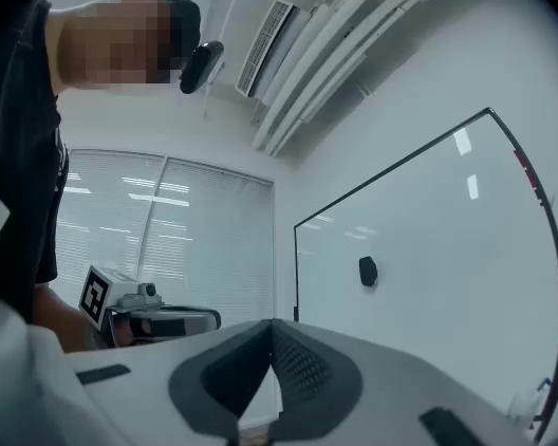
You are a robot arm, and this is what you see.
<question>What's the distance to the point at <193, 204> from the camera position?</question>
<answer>roughly 1270 mm</answer>
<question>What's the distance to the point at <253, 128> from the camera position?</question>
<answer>roughly 1923 mm</answer>
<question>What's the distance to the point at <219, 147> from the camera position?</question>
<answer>roughly 1594 mm</answer>
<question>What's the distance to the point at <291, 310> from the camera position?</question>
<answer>roughly 1327 mm</answer>
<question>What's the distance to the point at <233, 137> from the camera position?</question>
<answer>roughly 1722 mm</answer>
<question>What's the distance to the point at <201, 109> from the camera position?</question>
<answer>roughly 1680 mm</answer>
